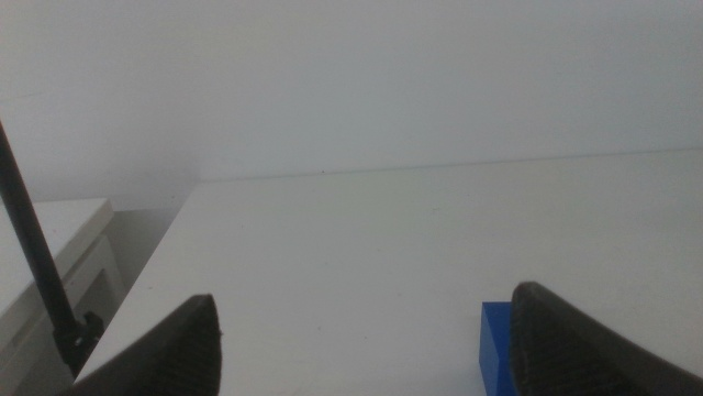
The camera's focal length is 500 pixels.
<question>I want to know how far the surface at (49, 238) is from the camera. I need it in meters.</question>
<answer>0.535</answer>
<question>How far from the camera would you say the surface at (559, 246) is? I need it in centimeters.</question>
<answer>45.9</answer>
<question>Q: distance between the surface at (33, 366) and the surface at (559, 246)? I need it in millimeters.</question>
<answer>503</answer>
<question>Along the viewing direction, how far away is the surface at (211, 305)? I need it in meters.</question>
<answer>0.112</answer>
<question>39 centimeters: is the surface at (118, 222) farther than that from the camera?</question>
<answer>yep</answer>
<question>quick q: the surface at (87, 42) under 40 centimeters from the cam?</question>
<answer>nope</answer>
